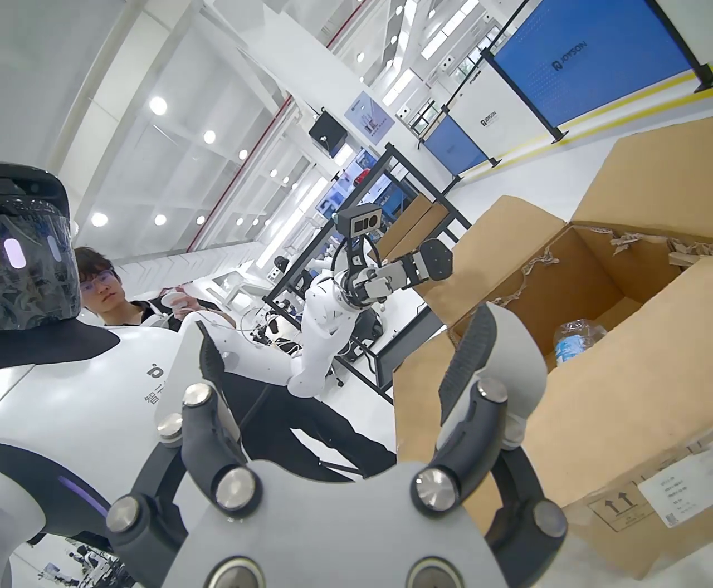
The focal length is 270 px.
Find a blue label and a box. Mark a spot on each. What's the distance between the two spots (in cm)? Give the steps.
Blue label: pixel (570, 346), depth: about 35.7 cm
Box: pixel (630, 407), depth: about 17.9 cm
Difference in the image plane: about 10.0 cm
Depth difference = 35.7 - 17.9 = 17.8 cm
Straight-line distance = sqrt(difference in the image plane^2 + depth difference^2) = sqrt(10.0^2 + 17.8^2) = 20.4 cm
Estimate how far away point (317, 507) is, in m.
0.056
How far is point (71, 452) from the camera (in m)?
0.257
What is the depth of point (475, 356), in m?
0.086
